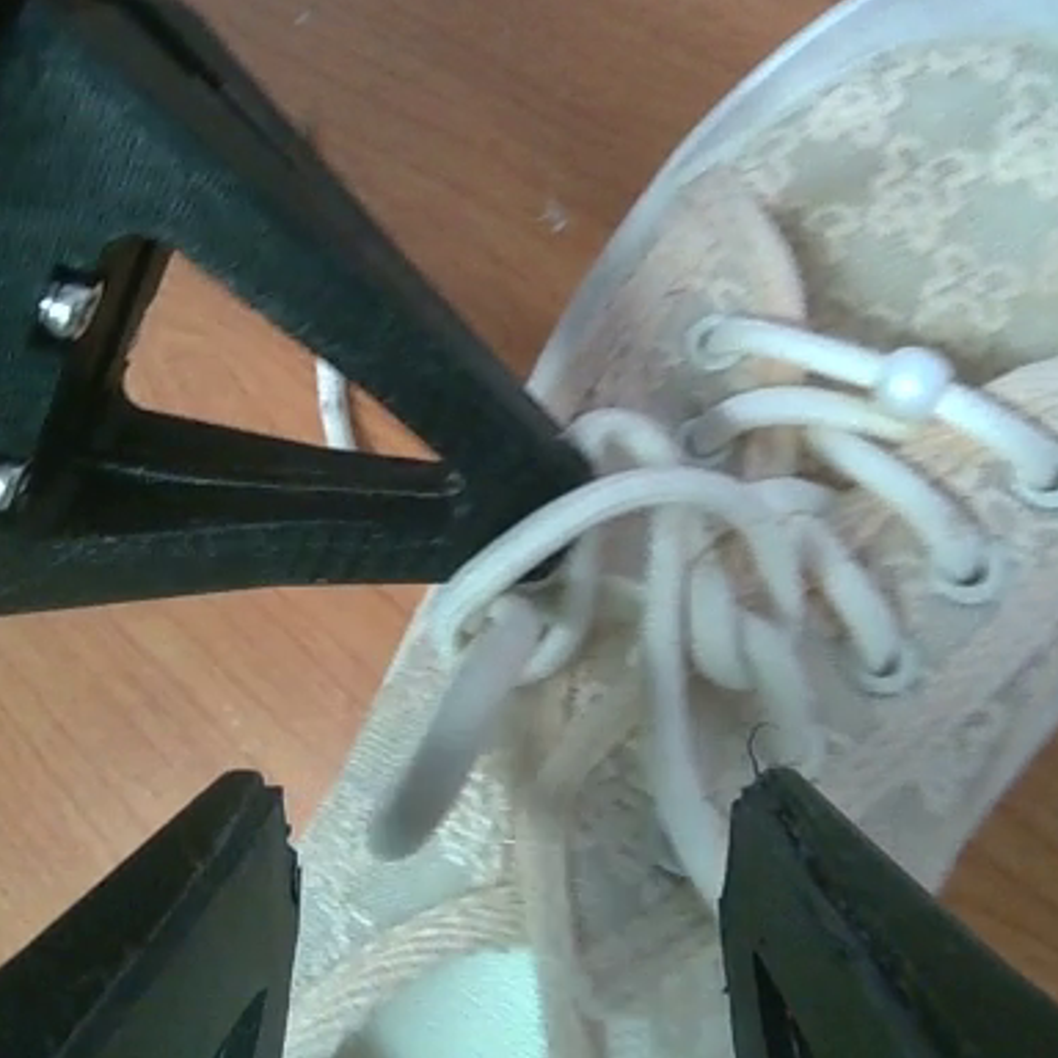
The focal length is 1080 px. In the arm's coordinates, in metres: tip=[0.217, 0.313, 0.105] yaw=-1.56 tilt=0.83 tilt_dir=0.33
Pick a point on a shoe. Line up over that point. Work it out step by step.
Shoe: pixel (918, 365)
Spot straight below the gripper: (598, 825)
Gap right in the image: about 0.041 m
Gap up in the image: about 0.055 m
Image right, in the arm's axes = (cos(yaw), sin(yaw)) = (cos(-1.56), sin(-1.56)) = (0.011, -1.000)
Image up, in the arm's axes = (-sin(yaw), cos(yaw)) = (1.000, 0.011)
Move = gap right * image right + gap up * image up = 0.041 * (0.011, -1.000) + 0.055 * (1.000, 0.011) = (0.055, -0.040) m
New position = tip + move = (0.217, 0.313) + (0.055, -0.040) = (0.272, 0.273) m
Distance to move = sqrt(0.055^2 + (-0.040)^2) = 0.068 m
Lined up to begin with (within 0.02 m)? 0.068 >= 0.02, so no
